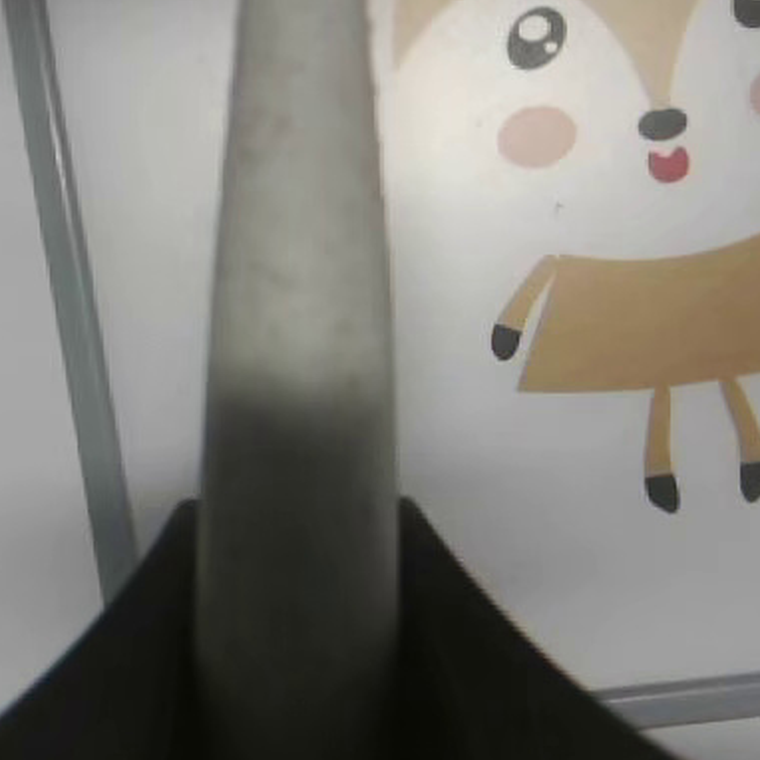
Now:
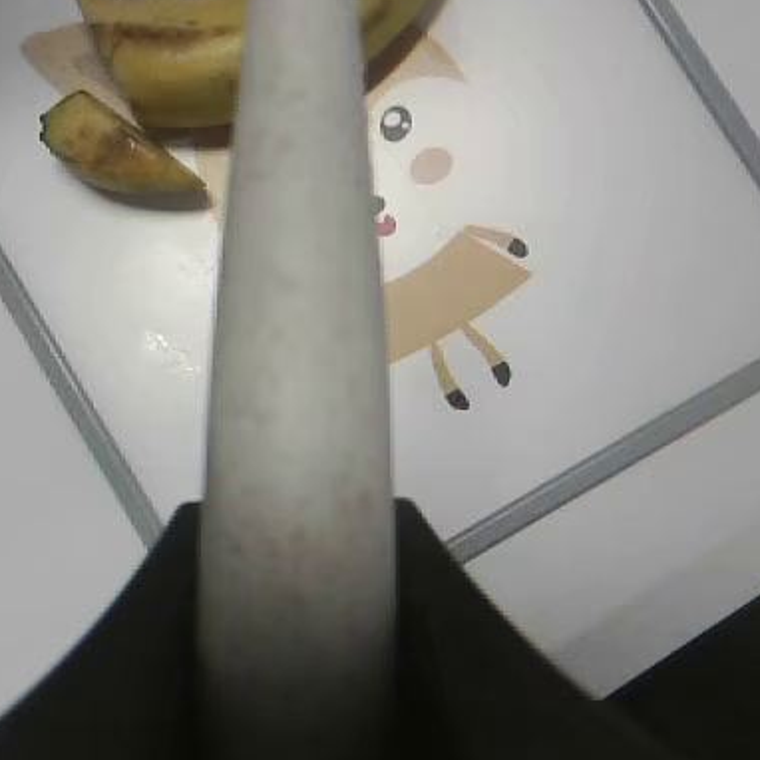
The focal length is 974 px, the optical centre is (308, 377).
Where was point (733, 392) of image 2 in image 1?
out of view
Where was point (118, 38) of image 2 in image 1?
out of view
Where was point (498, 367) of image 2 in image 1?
[753, 466]
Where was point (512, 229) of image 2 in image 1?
out of view
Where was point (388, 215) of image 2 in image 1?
[682, 148]
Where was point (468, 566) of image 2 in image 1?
hidden
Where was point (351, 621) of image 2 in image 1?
moved
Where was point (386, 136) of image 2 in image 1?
[740, 13]
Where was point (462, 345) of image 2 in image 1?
[709, 409]
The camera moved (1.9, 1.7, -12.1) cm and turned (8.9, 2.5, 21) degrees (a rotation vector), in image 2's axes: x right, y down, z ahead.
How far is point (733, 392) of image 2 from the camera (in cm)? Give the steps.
In image 1: out of view, so can't triangulate
Depth by eye ≈ 29.3 cm
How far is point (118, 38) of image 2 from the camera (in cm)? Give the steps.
In image 1: out of view, so can't triangulate
Depth by eye ≈ 27.3 cm
